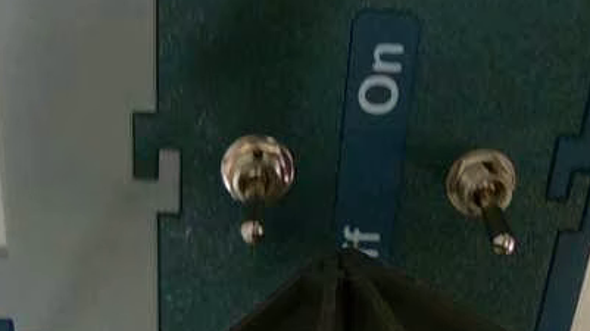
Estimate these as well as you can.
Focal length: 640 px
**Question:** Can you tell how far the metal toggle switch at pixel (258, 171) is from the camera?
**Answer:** Roughly 15.0 centimeters

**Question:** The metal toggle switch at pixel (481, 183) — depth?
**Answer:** Roughly 15.0 centimeters

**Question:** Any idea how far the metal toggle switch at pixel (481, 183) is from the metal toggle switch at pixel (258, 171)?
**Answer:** Roughly 5.3 centimeters

